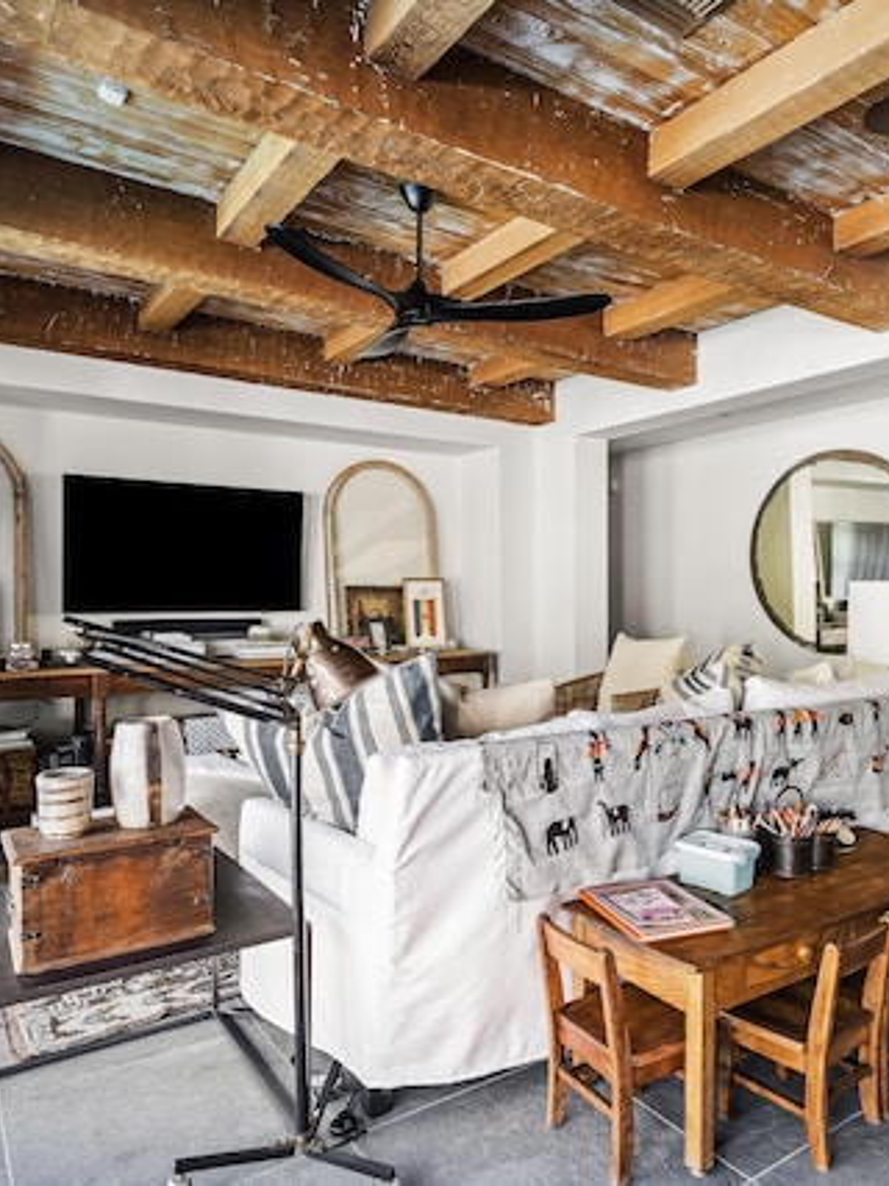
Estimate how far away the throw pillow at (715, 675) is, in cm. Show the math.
Edge pixels: (669, 698), (760, 658)
True size ~ 35.1 cm
Size in the image = sqrt((760 - 669)**2 + (698 - 658)**2) = 99 px
Focal length ~ 910 px
Depth = focal length * true size / size in the image = 910 * 35.1 / 99 = 322.6 cm
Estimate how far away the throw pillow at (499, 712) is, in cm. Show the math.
Edge pixels: (445, 713), (555, 704)
True size ~ 29.3 cm
Size in the image = sqrt((555 - 445)**2 + (713 - 704)**2) = 110 px
Depth = focal length * true size / size in the image = 910 * 29.3 / 110 = 242.4 cm
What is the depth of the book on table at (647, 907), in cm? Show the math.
Edge pixels: (578, 893), (733, 924)
True size ~ 34.5 cm
Size in the image = sqrt((733 - 578)**2 + (924 - 893)**2) = 158 px
Depth = focal length * true size / size in the image = 910 * 34.5 / 158 = 198.7 cm
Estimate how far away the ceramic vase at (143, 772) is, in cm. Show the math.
Edge pixels: (148, 716), (148, 828)
True size ~ 20.0 cm
Size in the image = 828 - 716 = 112 px
Depth = focal length * true size / size in the image = 910 * 20.0 / 112 = 162.5 cm
